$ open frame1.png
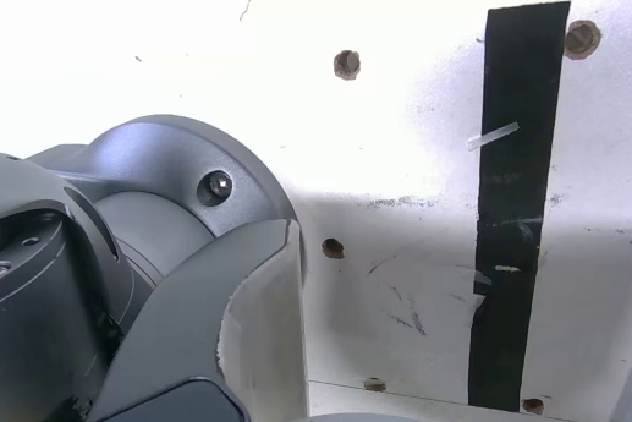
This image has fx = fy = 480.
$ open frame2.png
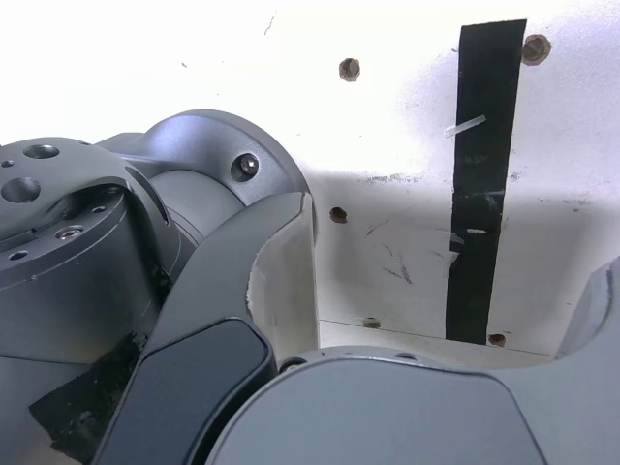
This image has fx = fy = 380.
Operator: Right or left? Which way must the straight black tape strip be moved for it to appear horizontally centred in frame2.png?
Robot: Left
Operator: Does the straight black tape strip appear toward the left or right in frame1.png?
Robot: Right
